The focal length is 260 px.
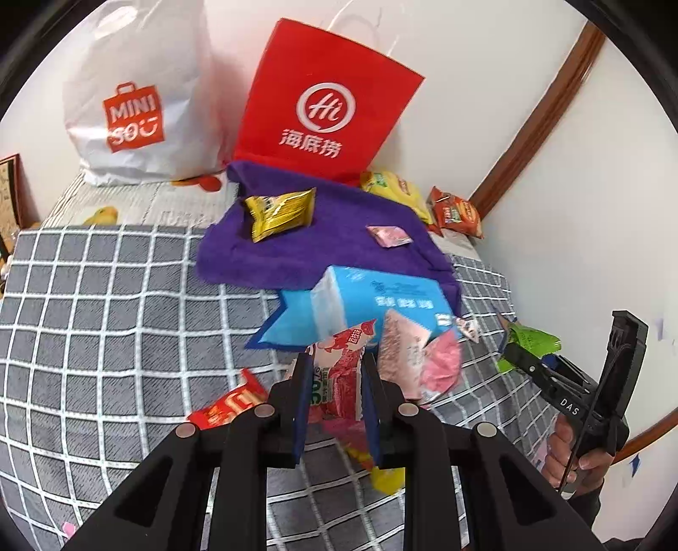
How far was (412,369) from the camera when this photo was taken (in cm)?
21.5

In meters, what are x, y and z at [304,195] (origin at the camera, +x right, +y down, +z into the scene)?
(-0.037, -0.120, 0.299)

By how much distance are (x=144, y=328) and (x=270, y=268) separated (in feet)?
0.45

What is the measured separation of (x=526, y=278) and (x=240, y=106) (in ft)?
2.59

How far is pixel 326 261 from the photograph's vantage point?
1.095ft

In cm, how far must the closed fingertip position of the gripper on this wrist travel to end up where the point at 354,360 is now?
1.1

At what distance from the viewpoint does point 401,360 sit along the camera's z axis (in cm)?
21.3

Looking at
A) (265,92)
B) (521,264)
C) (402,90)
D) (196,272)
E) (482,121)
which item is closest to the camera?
(196,272)

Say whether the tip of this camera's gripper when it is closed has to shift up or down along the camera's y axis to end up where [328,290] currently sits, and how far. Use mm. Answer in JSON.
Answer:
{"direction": "up", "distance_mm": 39}

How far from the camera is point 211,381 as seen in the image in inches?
7.71

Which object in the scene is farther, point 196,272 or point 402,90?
point 402,90

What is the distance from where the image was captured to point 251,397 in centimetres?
18.6

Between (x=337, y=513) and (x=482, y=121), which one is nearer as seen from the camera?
(x=337, y=513)

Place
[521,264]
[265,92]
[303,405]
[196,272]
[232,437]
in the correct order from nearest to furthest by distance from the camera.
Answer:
1. [232,437]
2. [303,405]
3. [196,272]
4. [265,92]
5. [521,264]

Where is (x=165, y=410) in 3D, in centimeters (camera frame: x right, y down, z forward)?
(-13.6, 9.3, 16.2)

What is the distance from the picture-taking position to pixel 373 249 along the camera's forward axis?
15.53 inches

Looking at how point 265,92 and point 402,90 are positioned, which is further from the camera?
point 402,90

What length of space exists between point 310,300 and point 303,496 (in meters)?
0.20

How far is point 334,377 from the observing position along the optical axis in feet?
0.42

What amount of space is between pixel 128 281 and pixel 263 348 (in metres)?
0.16

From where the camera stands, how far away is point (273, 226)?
0.30 m

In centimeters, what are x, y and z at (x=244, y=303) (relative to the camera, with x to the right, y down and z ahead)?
(-9.1, 0.9, 25.3)

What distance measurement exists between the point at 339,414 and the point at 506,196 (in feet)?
2.65

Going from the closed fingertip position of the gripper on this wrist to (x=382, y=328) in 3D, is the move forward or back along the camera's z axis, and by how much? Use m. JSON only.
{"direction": "forward", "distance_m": 0.104}

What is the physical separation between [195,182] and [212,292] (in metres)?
0.21

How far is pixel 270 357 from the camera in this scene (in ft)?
0.76

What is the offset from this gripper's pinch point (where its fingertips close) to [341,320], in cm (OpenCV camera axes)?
(0.6, -1.2, 9.9)
